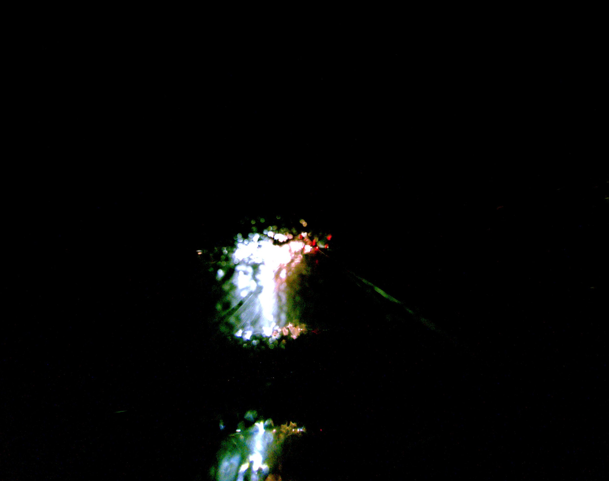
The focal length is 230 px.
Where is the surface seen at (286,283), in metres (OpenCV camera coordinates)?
(-0.78, 1.57, 8.21)

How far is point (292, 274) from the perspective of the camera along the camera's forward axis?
1021cm

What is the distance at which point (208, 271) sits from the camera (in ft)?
36.8

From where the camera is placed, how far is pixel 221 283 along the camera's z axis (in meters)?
8.27

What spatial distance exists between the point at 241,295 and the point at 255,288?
573 millimetres

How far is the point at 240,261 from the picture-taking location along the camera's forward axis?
15.6 m

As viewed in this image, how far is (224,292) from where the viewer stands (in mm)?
6814

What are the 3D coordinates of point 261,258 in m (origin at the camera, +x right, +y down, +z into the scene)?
(-3.28, 1.30, 15.83)

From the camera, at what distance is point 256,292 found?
270 inches

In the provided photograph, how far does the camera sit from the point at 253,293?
6559 millimetres

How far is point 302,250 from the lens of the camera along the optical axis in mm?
22609

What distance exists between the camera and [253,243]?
15.8 metres

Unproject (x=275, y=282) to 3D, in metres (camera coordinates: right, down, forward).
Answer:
(-1.25, 1.58, 8.47)

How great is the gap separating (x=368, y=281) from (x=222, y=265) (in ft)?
32.1
